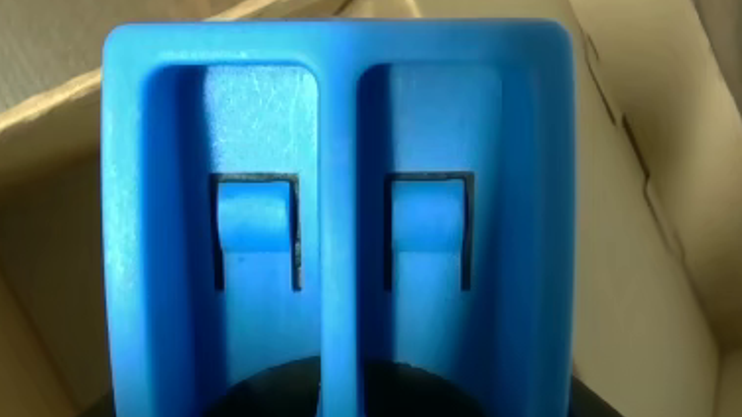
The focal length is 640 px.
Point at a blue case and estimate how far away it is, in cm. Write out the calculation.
Location: (341, 152)
Opposite edges: (107, 278), (571, 278)
Size in the image = 571 - 107 = 464 px
True size ≈ 5.1 cm
Distance from the camera = focal length · true size / size in the image = 640 · 5.1 / 464 = 7.0 cm
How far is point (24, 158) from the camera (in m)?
0.17
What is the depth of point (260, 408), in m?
0.08
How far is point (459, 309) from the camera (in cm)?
8.2
